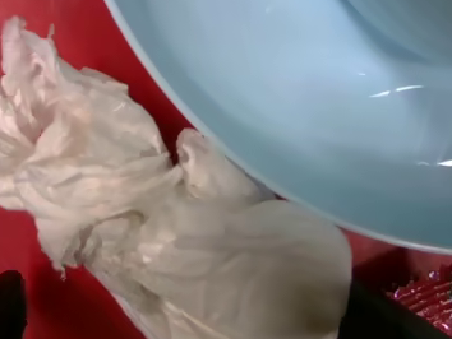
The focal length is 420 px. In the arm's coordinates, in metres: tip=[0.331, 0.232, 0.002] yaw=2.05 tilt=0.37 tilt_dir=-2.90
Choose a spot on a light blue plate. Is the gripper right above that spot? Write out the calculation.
Light blue plate: at (287, 103)
Going straight down, the gripper lands at: (179, 291)
Error right in the picture ≈ 0.027 m
Error up in the picture ≈ 0.043 m
Picture right, in the arm's axes = (cos(yaw), sin(yaw)) = (cos(2.05), sin(2.05)) = (-0.461, 0.887)
Picture up, in the arm's axes = (-sin(yaw), cos(yaw)) = (-0.887, -0.461)
Move = error right × picture right + error up × picture up = 0.027 × (-0.461, 0.887) + 0.043 × (-0.887, -0.461) = (-0.051, 0.004) m
New position = tip + move = (0.331, 0.232) + (-0.051, 0.004) = (0.280, 0.236) m
Length of the move = √((-0.051)² + 0.004²) = 0.051 m
Lined up (within 0.02 m)? 0.051 ≥ 0.02, so no
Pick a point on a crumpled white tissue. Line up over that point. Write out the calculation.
Crumpled white tissue: at (197, 245)
Going straight down, the gripper lands at: (179, 291)
Error right in the picture ≈ 0.004 m
Error up in the picture ≈ 0.014 m
Picture right, in the arm's axes = (cos(yaw), sin(yaw)) = (cos(2.05), sin(2.05)) = (-0.461, 0.887)
Picture up, in the arm's axes = (-sin(yaw), cos(yaw)) = (-0.887, -0.461)
Move = error right × picture right + error up × picture up = 0.004 × (-0.461, 0.887) + 0.014 × (-0.887, -0.461) = (-0.014, -0.003) m
New position = tip + move = (0.331, 0.232) + (-0.014, -0.003) = (0.317, 0.229) m
Length of the move = √((-0.014)² + (-0.003)²) = 0.014 m
Lined up to begin with (within 0.02 m)? 0.014 < 0.02, so yes
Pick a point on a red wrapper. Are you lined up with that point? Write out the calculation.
Red wrapper: at (427, 302)
Going straight down, the gripper lands at: (179, 291)
Error right in the picture ≈ 0.068 m
Error up in the picture ≈ -0.008 m
Picture right, in the arm's axes = (cos(yaw), sin(yaw)) = (cos(2.05), sin(2.05)) = (-0.461, 0.887)
Picture up, in the arm's axes = (-sin(yaw), cos(yaw)) = (-0.887, -0.461)
Move = error right × picture right + error up × picture up = 0.068 × (-0.461, 0.887) + (-0.008) × (-0.887, -0.461) = (-0.024, 0.064) m
New position = tip + move = (0.331, 0.232) + (-0.024, 0.064) = (0.307, 0.296) m
Length of the move = √((-0.024)² + 0.064²) = 0.068 m
Lined up (within 0.02 m)? 0.068 ≥ 0.02, so no
